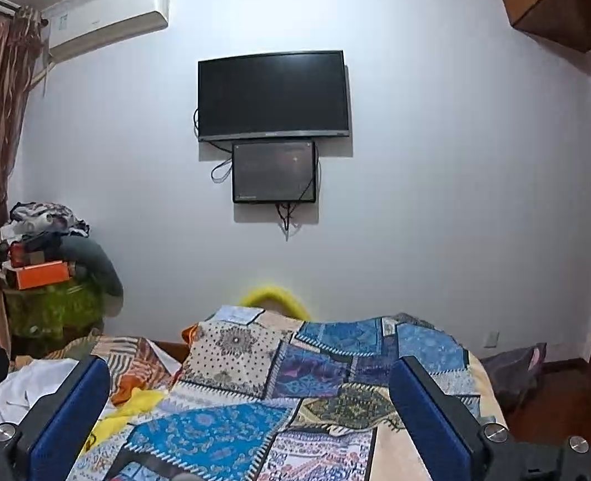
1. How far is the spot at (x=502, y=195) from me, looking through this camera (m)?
~1.573 m
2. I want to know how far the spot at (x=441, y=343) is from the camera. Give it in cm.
~89.4 cm
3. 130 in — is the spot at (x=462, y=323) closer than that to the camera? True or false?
true
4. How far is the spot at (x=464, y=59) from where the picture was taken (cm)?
~151.3 cm
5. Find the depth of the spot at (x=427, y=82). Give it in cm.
~154.9 cm
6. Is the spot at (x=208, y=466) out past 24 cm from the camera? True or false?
true
